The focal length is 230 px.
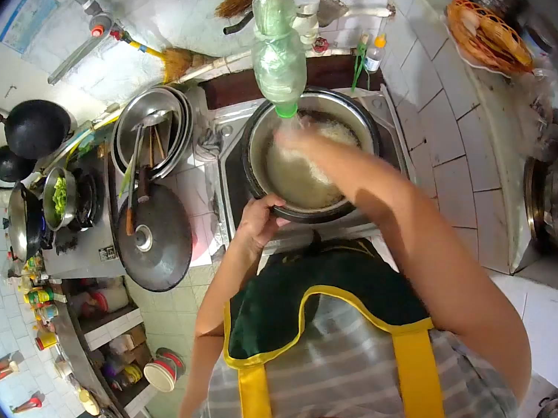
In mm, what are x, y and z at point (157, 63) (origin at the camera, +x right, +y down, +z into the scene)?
(-388, -455, 536)

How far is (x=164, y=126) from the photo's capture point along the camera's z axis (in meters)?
0.654

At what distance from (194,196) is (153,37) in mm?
519

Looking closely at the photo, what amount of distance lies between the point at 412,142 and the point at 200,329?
0.722 meters

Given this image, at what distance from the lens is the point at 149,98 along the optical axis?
60.9cm

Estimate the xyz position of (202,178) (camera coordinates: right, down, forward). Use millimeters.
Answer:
(-243, -98, 697)

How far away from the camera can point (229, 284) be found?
0.364 meters

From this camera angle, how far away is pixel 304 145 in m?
0.378

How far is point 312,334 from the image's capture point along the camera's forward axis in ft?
0.659

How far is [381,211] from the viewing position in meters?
0.262

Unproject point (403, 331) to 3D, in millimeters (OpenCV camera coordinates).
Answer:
(103, 103, 150)

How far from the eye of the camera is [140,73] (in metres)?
0.560

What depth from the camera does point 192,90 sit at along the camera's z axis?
0.748 meters

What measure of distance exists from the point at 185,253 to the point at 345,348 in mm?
505

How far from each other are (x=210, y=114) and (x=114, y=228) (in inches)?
20.31

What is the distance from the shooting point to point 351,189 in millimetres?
302
